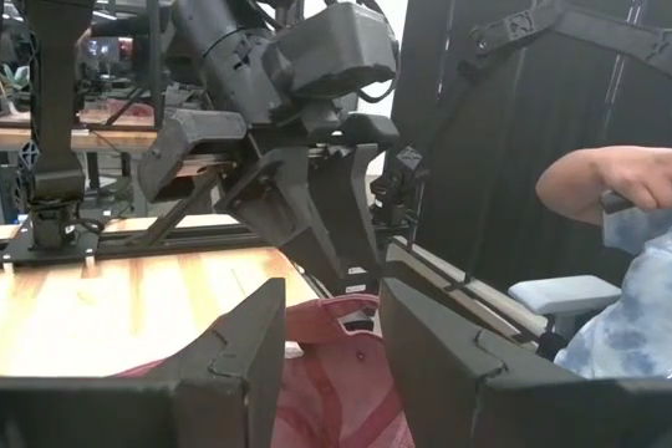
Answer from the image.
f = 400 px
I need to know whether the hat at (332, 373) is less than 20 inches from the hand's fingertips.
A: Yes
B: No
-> A: Yes
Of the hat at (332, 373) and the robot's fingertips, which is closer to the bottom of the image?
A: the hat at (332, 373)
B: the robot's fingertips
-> A: the hat at (332, 373)
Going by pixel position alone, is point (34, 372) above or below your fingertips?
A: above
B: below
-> B: below
